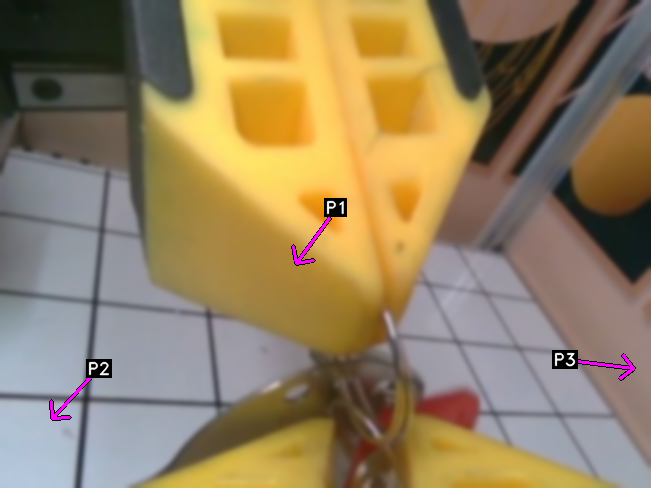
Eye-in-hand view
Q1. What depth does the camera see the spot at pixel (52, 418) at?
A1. 15.8 inches

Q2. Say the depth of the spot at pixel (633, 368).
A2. 27.9 inches

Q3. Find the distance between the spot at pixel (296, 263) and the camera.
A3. 2.8 inches

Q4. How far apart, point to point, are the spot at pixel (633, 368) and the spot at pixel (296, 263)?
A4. 30.4 inches

